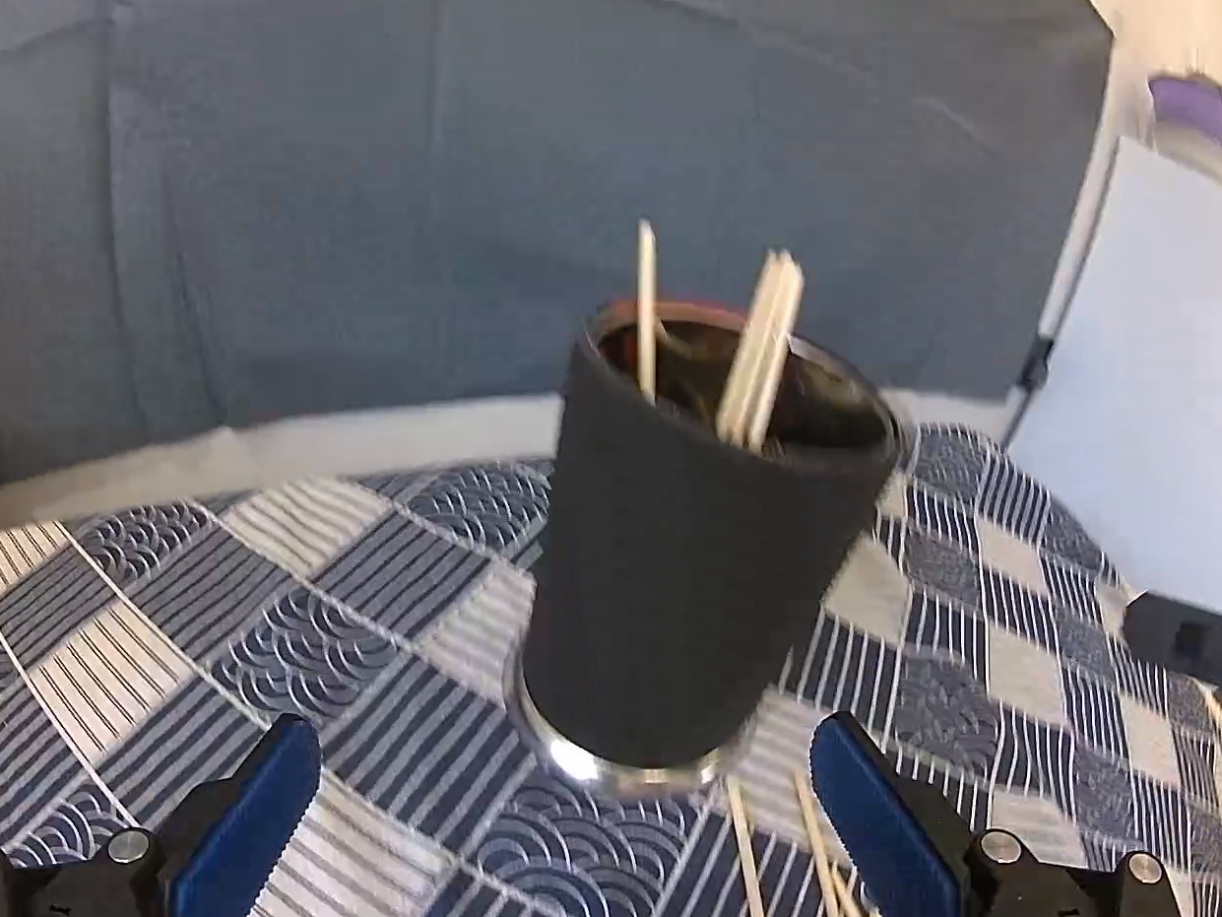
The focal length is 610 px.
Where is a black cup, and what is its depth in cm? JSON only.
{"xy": [693, 553], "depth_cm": 15.6}
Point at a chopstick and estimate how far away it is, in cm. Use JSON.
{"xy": [738, 807], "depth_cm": 23.2}
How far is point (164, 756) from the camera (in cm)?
20.6
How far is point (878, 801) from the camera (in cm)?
8.3
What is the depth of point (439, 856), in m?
0.20
